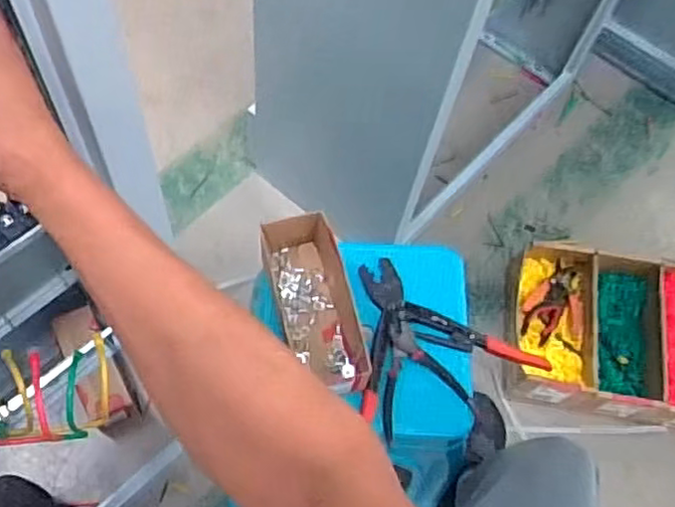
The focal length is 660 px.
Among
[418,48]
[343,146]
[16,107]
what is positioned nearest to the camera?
[16,107]

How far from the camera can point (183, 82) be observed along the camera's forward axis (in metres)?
1.612

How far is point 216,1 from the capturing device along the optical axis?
1.684 meters

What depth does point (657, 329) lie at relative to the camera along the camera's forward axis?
129.7cm

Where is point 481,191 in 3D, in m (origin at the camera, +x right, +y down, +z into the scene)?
(0.301, -0.128, 1.491)

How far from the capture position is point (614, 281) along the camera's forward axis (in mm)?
1343

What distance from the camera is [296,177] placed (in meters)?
1.347

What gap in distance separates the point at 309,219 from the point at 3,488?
68.1 cm

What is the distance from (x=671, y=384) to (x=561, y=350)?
0.619ft

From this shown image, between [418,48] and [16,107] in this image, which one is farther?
[418,48]

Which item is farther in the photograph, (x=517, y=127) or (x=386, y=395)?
(x=517, y=127)

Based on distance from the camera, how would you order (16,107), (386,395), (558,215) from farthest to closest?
(558,215)
(386,395)
(16,107)

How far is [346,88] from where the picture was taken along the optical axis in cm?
110.6

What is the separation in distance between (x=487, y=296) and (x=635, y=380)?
0.996 ft

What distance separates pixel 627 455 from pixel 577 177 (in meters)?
0.617

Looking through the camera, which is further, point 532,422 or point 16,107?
point 532,422

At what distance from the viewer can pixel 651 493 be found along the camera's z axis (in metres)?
1.269

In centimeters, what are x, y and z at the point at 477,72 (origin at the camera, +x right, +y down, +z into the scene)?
(31.7, -41.7, 165.5)

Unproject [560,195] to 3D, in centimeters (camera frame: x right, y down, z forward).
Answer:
(47.1, -11.9, 152.3)

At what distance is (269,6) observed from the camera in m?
1.100

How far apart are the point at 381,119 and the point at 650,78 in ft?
2.712

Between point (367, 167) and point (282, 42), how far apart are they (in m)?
0.251

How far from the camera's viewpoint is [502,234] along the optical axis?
1456mm
